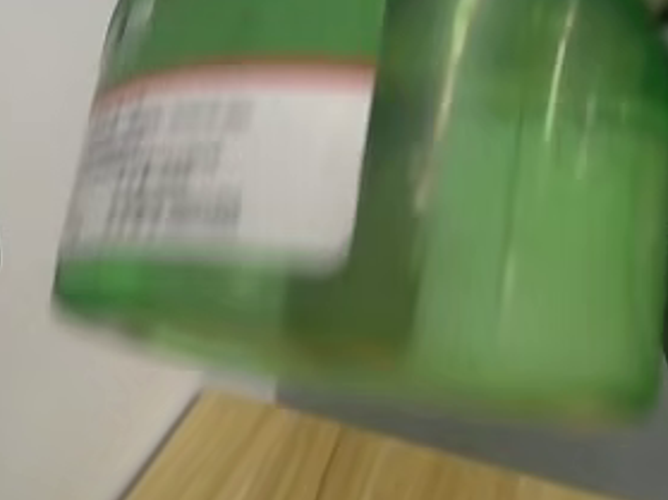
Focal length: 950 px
[INFO] the spot at 317,101 observed depth (cm): 6.3
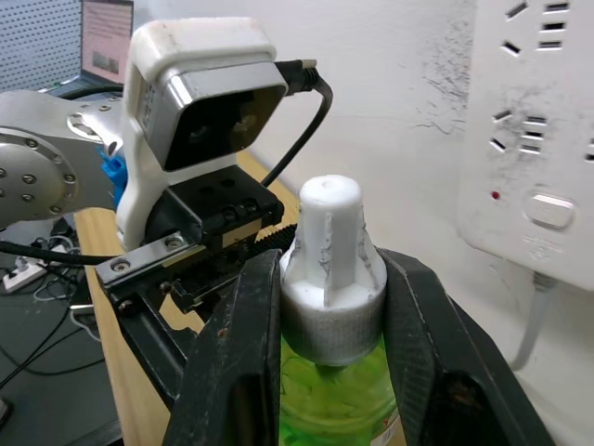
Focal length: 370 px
[INFO] the spot at 396,174 observed depth (cm): 32.7
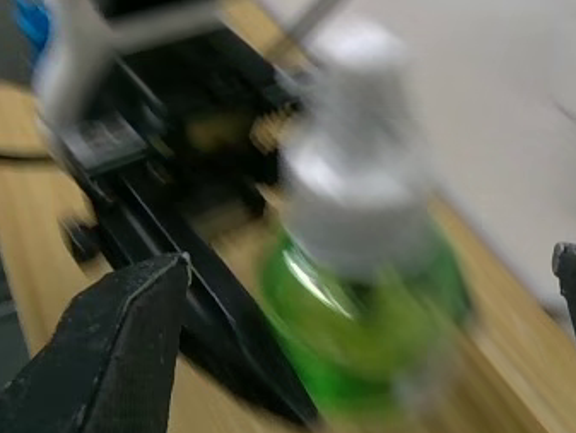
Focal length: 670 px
[INFO] the spot at 383,269 observed depth (cm): 13.4
